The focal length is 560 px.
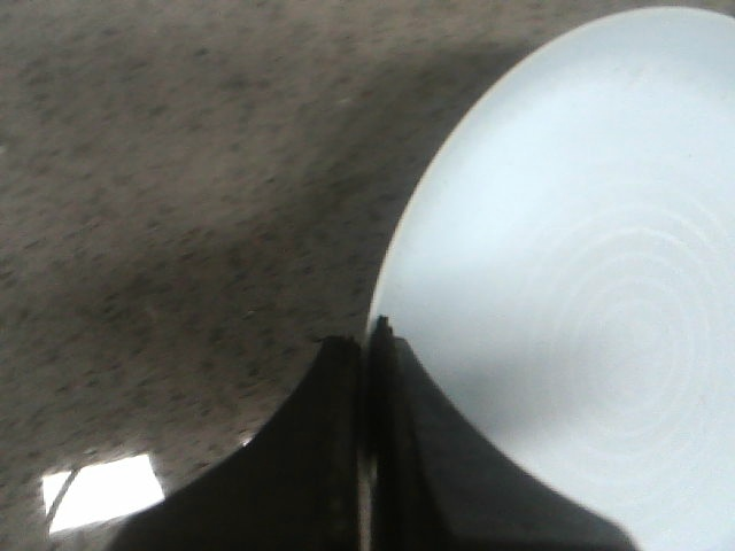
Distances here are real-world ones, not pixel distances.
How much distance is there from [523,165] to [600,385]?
72 mm

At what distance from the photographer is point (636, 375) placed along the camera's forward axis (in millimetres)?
177

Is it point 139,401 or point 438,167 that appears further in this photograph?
point 139,401

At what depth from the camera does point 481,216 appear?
158 millimetres

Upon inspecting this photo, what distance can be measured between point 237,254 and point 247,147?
0.116ft

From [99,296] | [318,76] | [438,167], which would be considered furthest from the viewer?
[318,76]

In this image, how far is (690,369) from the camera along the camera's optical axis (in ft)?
0.60

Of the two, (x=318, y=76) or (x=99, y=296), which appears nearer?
(x=99, y=296)

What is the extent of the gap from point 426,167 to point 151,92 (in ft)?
0.31

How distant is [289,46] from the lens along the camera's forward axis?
0.632 ft

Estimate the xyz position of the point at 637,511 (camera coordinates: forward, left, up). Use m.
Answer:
(0.177, -0.084, -0.082)

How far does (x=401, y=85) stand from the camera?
0.20m

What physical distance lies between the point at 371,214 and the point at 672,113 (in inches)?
3.90

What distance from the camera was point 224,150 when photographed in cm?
18.4

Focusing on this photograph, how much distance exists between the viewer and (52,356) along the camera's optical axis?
169 mm

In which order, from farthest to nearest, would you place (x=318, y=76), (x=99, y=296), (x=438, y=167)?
1. (x=318, y=76)
2. (x=99, y=296)
3. (x=438, y=167)

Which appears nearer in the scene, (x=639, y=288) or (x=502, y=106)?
(x=502, y=106)

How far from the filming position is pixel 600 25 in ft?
0.50

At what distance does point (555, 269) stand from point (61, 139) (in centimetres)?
15.4

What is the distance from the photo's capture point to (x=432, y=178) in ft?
0.49

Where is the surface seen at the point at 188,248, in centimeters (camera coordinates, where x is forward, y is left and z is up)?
(18.0, 5.7, 0.1)

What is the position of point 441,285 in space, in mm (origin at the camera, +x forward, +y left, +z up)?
(154, -20, -10)

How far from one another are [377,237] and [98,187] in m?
0.09
